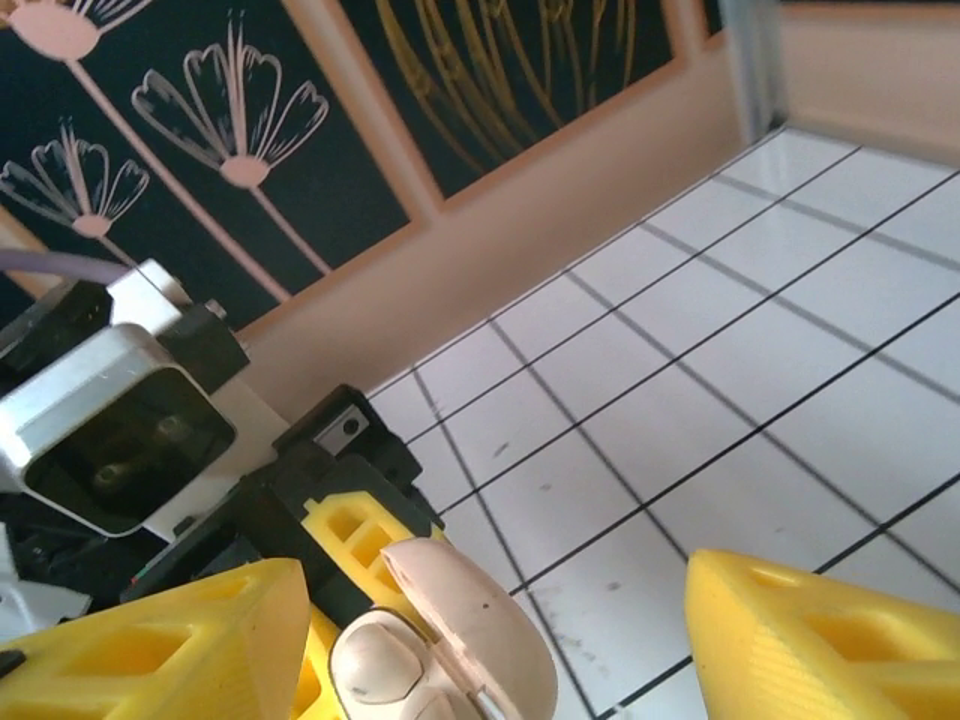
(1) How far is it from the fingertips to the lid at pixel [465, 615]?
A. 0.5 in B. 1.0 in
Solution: B. 1.0 in
